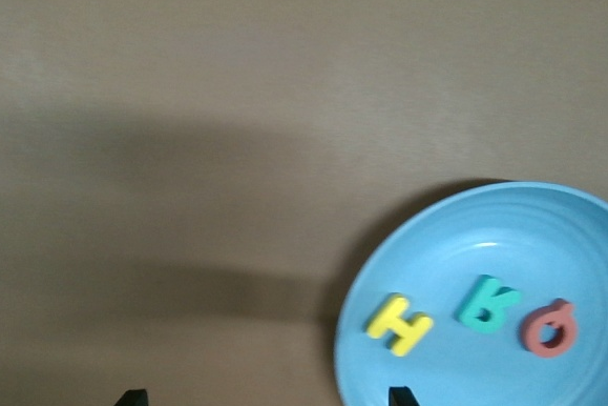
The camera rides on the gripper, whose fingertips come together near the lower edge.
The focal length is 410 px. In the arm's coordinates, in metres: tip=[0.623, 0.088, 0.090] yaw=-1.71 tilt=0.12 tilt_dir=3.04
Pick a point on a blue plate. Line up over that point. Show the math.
Blue plate: at (567, 217)
Going straight down, the gripper lands at: (276, 305)
Error right in the image ≈ 0.170 m
Error up in the image ≈ 0.055 m
Image right, in the arm's axes = (cos(yaw), sin(yaw)) = (cos(-1.71), sin(-1.71)) = (-0.139, -0.990)
Image up, in the arm's axes = (-sin(yaw), cos(yaw)) = (0.990, -0.139)
Move = error right × image right + error up × image up = 0.170 × (-0.139, -0.990) + 0.055 × (0.990, -0.139) = (0.031, -0.176) m
Goal = tip + move = (0.623, 0.088) + (0.031, -0.176) = (0.654, -0.088) m
Length of the move = √(0.031² + (-0.176)²) = 0.179 m
Lined up already (within 0.02 m)? 0.179 ≥ 0.02, so no
